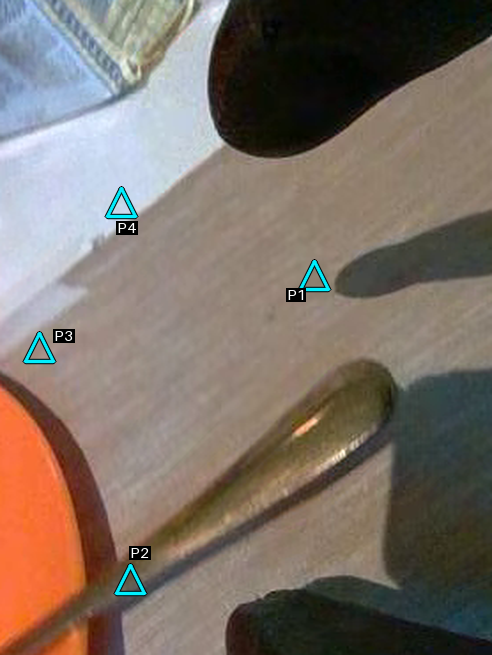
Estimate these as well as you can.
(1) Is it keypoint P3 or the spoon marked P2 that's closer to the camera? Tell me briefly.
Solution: Going with the spoon marked P2.
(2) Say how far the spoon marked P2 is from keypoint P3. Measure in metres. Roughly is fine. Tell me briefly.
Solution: Just about 0.11m.
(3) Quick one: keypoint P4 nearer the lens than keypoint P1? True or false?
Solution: false
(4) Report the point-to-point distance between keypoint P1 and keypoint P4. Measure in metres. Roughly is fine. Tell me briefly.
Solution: About 0.11m, straight-line.
